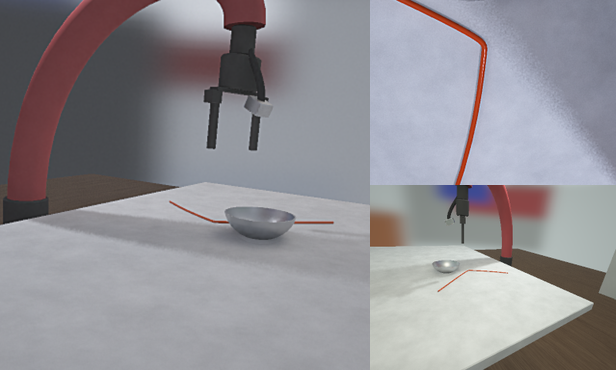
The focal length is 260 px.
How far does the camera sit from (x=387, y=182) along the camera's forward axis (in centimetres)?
30.2

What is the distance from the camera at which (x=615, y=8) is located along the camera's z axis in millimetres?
216

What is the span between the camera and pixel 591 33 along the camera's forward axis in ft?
0.74

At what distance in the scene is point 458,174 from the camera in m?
0.30

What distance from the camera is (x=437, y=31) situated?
217 mm

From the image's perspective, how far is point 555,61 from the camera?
0.24 metres

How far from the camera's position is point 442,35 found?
219 mm

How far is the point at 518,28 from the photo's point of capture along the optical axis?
0.22 meters

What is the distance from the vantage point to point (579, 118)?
0.27m
